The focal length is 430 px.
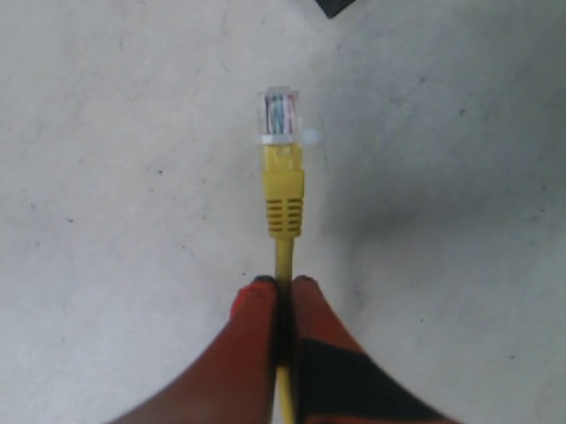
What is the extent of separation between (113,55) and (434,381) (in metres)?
0.17

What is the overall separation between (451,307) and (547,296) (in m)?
0.04

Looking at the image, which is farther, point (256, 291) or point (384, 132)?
point (384, 132)

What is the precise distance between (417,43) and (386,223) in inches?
2.60

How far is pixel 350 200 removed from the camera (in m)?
0.16

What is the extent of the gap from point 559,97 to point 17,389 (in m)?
0.22

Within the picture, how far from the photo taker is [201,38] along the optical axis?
0.16 m

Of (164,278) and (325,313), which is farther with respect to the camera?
(164,278)

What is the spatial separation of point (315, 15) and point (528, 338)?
141mm

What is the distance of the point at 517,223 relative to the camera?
0.16 metres

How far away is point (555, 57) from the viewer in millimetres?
159

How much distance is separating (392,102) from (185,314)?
0.11m

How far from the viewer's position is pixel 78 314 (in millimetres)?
160

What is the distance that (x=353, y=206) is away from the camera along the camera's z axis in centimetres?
16.0

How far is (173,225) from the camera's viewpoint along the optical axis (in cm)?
16.0

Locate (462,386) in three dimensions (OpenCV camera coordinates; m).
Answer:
(0.066, 0.071, 0.161)

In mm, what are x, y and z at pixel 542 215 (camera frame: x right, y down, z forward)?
(95, 9, 160)

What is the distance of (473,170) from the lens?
16.0cm

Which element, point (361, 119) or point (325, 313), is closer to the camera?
point (325, 313)

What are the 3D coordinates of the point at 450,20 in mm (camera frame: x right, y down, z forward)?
(61, -62, 159)

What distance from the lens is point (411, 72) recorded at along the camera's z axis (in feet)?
0.52
